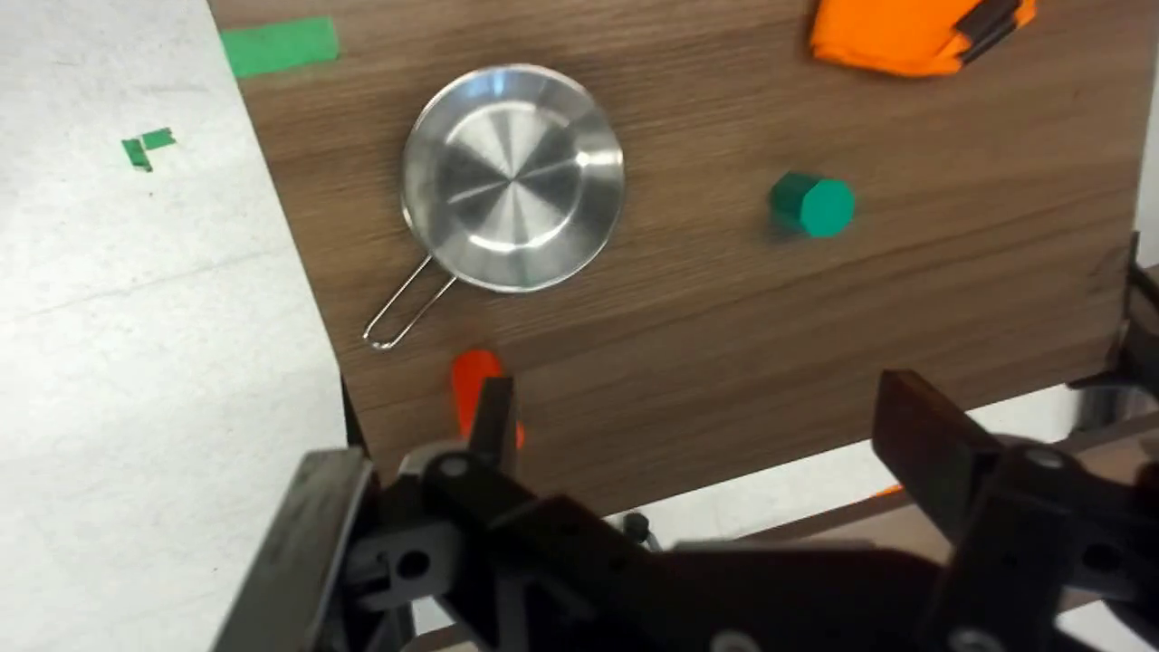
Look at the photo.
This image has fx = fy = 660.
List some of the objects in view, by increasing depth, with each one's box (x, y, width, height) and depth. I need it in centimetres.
- green tape: [221, 16, 118, 63], 36.8 cm
- silver metal pan: [362, 65, 263, 285], 41.3 cm
- green cylinder: [769, 172, 86, 65], 42.4 cm
- orange cloth: [811, 0, 225, 77], 42.8 cm
- green tape: [140, 128, 36, 22], 96.9 cm

